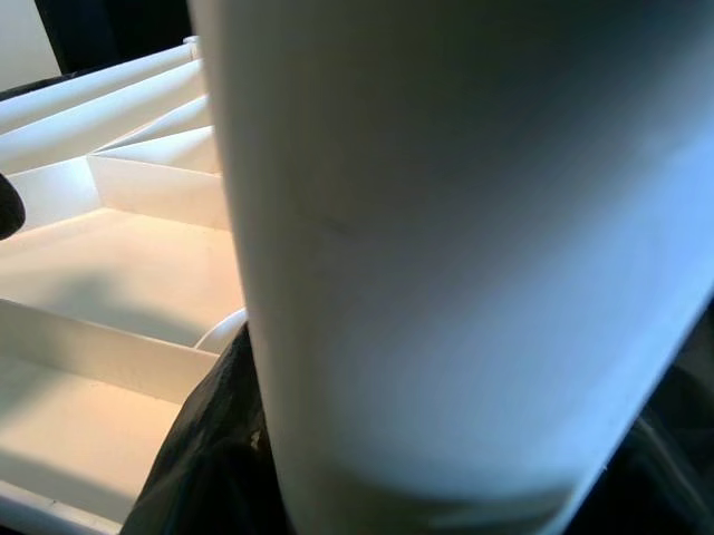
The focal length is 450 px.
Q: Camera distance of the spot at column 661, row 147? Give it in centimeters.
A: 4.4
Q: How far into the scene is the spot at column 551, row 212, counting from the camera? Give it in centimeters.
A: 4.4
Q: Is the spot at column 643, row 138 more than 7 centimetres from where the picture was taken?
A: No
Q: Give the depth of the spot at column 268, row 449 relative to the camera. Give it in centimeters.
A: 6.1
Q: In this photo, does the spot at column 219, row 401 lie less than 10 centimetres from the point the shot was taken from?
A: Yes
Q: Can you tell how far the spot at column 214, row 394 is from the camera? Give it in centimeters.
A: 6.2
